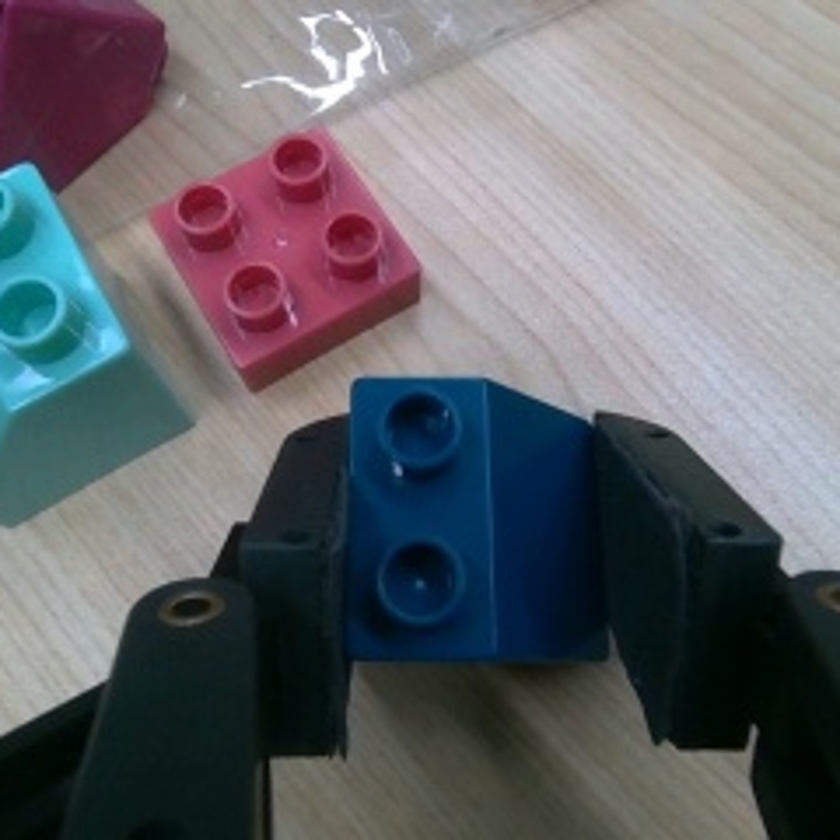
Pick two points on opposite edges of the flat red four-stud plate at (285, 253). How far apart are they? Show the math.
Physical span ≈ 3.2 cm
Edges: (239, 164), (341, 340)
Span in the image = √((341 − 239)² + (340 − 164)²) = 203 px
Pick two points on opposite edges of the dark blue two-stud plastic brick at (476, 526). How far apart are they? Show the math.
Physical span ≈ 2.9 cm
Edges: (476, 379), (476, 659)
Span in the image = 659 − 379 = 280 px
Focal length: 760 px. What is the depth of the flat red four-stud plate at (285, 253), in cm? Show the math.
Distance from the camera = focal length × physical span / span in the image = 760 × 3.2 / 203 = 12.0 cm
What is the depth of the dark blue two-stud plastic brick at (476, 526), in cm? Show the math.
Distance from the camera = focal length × physical span / span in the image = 760 × 2.9 / 280 = 7.9 cm
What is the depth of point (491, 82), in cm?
13.7
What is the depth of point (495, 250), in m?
0.13
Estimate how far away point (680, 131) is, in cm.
13.3
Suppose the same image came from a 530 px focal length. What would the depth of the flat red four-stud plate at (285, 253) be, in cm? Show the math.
Distance from the camera = focal length × physical span / span in the image = 530 × 3.2 / 203 = 8.4 cm
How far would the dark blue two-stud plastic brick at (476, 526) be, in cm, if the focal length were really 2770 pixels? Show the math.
Distance from the camera = focal length × physical span / span in the image = 2770 × 2.9 / 280 = 28.7 cm
